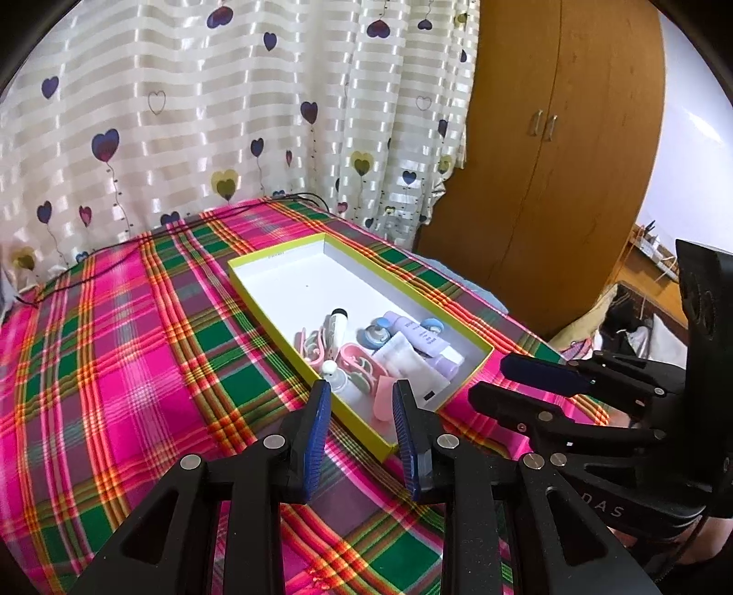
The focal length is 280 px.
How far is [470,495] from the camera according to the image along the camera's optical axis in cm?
5.5

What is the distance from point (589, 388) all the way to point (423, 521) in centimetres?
14.2

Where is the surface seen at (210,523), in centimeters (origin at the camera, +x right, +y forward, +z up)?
(-4.2, 5.2, -5.7)

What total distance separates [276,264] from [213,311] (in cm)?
11.0

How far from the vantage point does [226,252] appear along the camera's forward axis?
0.40 metres

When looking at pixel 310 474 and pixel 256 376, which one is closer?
pixel 310 474

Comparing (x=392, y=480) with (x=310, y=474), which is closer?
(x=310, y=474)

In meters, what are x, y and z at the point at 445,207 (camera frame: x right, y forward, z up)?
(0.330, 1.058, 0.437)

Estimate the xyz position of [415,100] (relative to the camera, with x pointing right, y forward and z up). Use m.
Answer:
(0.157, 0.676, 0.661)

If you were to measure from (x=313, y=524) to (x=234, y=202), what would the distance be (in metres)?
0.64

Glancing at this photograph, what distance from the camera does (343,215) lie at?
0.86m

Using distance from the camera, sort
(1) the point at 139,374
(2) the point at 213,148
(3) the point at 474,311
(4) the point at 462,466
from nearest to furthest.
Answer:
(4) the point at 462,466 < (1) the point at 139,374 < (3) the point at 474,311 < (2) the point at 213,148

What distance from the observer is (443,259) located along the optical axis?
1.19m

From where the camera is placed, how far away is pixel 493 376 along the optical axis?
0.27m

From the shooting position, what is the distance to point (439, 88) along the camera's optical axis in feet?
2.10

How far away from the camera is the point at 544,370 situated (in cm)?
14.3

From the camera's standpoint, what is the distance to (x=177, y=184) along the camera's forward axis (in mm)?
450

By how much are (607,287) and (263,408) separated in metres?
1.11

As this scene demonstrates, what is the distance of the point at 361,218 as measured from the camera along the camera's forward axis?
0.88 m

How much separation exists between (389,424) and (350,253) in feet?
0.78

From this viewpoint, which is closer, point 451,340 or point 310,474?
point 310,474

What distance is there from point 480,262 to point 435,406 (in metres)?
0.98

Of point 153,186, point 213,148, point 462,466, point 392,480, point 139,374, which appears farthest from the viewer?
point 213,148
